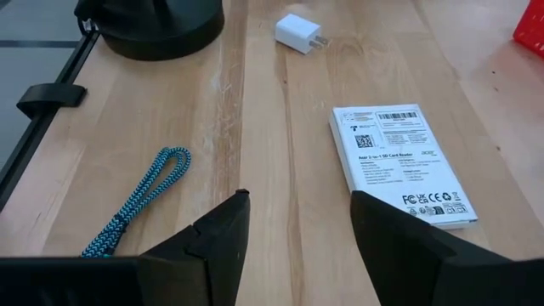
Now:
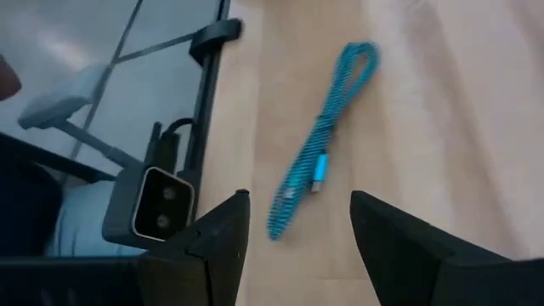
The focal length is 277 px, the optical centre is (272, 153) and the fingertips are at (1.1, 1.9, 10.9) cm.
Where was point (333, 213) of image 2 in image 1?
out of view
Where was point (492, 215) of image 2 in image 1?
out of view
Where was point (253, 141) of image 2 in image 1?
[51, 223]
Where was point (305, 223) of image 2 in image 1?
out of view
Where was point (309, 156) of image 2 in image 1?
[92, 255]
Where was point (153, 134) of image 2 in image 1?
out of view
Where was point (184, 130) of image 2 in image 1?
out of view
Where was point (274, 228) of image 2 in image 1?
out of view
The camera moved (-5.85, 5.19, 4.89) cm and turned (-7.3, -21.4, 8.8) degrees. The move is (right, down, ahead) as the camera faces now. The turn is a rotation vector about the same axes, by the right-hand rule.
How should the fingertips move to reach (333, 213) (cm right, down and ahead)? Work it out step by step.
Same point in image 1: out of view, so can't triangulate
Depth by eye ≈ 16.5 cm
Right of the camera = (x - centre x) · depth / focal length = (333 - 272) · 16.5 / 277 = 3.6 cm
Down from the camera = (y - centre y) · depth / focal length = (213 - 153) · 16.5 / 277 = 3.6 cm
From the fingertips = (right, down, depth) - fingertips = (3.6, 3.6, 16.5) - (1.1, 1.9, 10.9) = (2.5, 1.7, 5.6) cm
Between the fingers? no
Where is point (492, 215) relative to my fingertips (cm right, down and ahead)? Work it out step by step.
Same point in image 1: out of view, so can't triangulate
Depth by eye ≈ 13.6 cm
Right of the camera = (x - centre x) · depth / focal length = (492 - 272) · 13.6 / 277 = 10.8 cm
Down from the camera = (y - centre y) · depth / focal length = (215 - 153) · 13.6 / 277 = 3.0 cm
From the fingertips = (right, down, depth) - fingertips = (10.8, 3.0, 13.6) - (1.1, 1.9, 10.9) = (9.7, 1.1, 2.7) cm
Between the fingers? no
